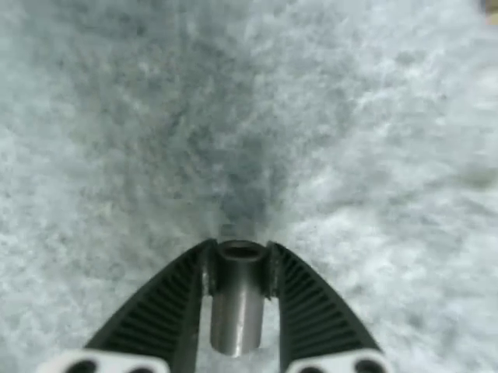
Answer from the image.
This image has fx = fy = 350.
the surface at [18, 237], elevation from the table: 0.0 centimetres
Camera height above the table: 13.1 centimetres
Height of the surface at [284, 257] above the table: 2.5 centimetres
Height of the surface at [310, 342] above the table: 6.1 centimetres
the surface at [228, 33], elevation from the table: 0.0 centimetres
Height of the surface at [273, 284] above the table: 3.0 centimetres
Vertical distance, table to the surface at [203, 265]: 3.4 centimetres
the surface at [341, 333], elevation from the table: 5.9 centimetres
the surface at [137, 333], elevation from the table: 6.4 centimetres
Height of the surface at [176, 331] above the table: 6.0 centimetres
